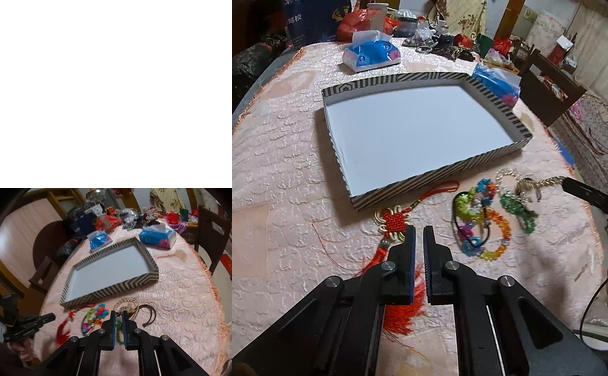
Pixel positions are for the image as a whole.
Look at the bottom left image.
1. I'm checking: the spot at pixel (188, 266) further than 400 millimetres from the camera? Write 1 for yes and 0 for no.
0
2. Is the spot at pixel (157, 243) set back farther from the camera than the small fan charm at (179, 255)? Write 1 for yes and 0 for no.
1
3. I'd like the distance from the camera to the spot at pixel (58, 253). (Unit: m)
0.776 metres.
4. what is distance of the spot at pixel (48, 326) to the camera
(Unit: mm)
295 millimetres.
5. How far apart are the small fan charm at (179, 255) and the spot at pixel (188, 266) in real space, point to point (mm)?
58 millimetres.
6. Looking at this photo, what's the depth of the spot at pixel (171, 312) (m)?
0.157 metres.
